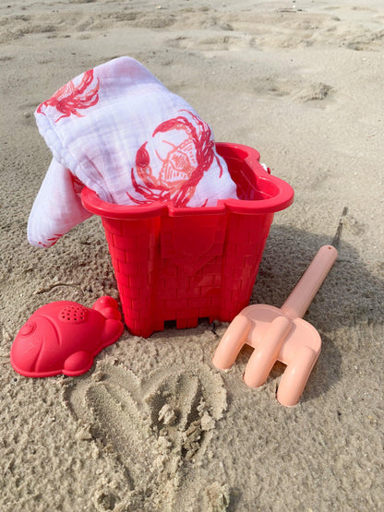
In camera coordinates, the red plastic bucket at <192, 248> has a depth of 60.9 cm.
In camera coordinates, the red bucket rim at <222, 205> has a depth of 58.5 cm.
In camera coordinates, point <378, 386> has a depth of 63.1 cm.
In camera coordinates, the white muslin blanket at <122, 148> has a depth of 60.8 cm.
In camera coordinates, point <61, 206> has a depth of 64.3 cm.
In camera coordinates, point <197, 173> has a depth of 61.7 cm.
